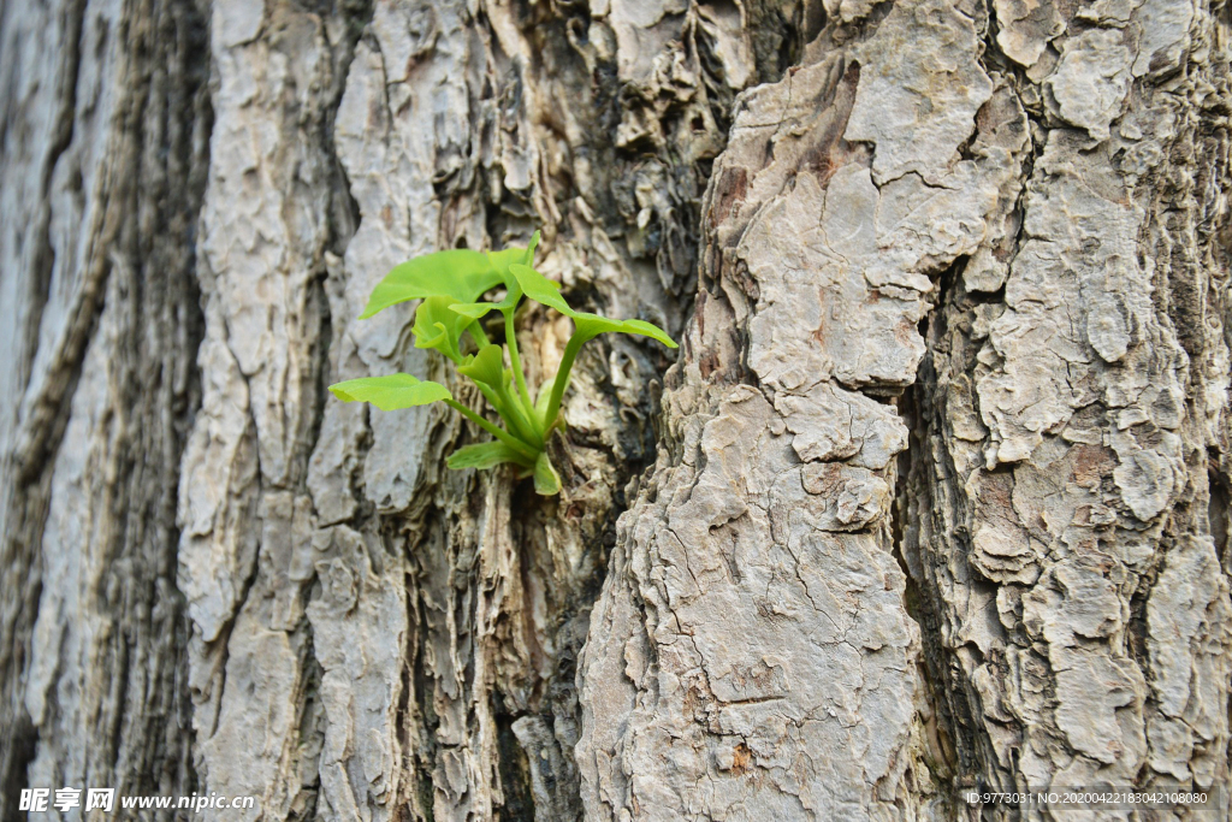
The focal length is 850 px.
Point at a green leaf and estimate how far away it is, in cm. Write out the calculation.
Position in the image: (581, 317)
Endpoints: (509, 268), (673, 348)
Size in the image = √((673 - 509)² + (348 - 268)²) = 182 px
Physical size ≈ 4.3 cm
Depth = focal length × physical size / size in the image = 850 × 4.3 / 182 = 20.1 cm
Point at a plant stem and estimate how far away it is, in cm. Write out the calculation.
Position in the image: (516, 359)
Endpoints: (507, 311), (528, 411)
Size in the image = √((528 - 507)² + (411 - 311)²) = 102 px
Physical size ≈ 2.7 cm
Depth = focal length × physical size / size in the image = 850 × 2.7 / 102 = 22.5 cm
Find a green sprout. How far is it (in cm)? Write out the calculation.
Position in the image: (486, 360)
Endpoints: (401, 266), (558, 491)
Size in the image = √((558 - 401)² + (491 - 266)²) = 274 px
Physical size ≈ 7.1 cm
Depth = focal length × physical size / size in the image = 850 × 7.1 / 274 = 22.0 cm
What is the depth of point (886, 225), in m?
0.218
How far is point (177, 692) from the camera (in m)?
0.242
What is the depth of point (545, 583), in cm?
23.3
